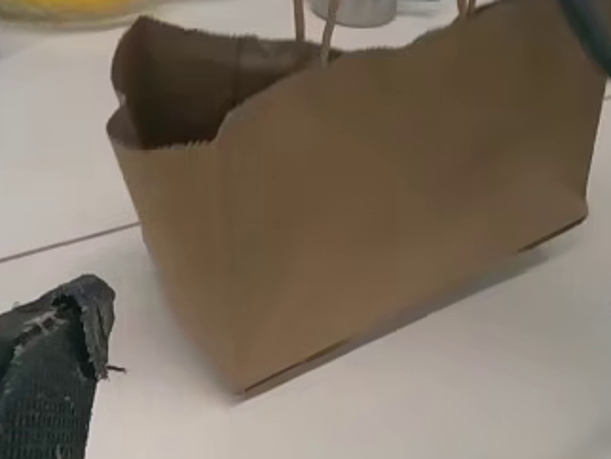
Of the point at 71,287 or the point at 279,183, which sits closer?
the point at 71,287

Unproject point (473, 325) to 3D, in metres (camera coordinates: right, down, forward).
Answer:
(0.080, 0.046, 0.356)

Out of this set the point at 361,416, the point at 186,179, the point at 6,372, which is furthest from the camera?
the point at 361,416

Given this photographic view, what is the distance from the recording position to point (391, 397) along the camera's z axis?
0.32 m

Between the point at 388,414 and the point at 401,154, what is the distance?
0.356 feet

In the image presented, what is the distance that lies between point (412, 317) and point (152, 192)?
0.512 ft

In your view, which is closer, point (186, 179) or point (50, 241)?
point (186, 179)

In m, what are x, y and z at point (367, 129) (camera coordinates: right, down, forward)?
(0.022, -0.036, 0.268)

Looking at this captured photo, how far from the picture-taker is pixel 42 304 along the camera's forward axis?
0.09 meters

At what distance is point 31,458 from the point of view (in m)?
0.07

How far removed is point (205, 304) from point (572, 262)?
0.711ft

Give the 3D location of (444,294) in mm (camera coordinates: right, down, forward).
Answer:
(69, 33, 371)

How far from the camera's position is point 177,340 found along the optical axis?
33.3 centimetres

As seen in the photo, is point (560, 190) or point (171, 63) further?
point (560, 190)

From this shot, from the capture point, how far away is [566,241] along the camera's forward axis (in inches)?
16.23

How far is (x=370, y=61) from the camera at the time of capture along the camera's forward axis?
25.4cm

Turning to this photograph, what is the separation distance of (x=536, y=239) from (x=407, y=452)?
127 mm

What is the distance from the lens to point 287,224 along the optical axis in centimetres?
27.1

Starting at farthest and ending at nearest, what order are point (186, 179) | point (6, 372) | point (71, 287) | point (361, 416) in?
point (361, 416)
point (186, 179)
point (71, 287)
point (6, 372)

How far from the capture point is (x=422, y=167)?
0.963 feet

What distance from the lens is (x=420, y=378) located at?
32.7 cm

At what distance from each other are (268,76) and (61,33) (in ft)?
1.20

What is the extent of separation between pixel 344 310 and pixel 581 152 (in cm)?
13.2
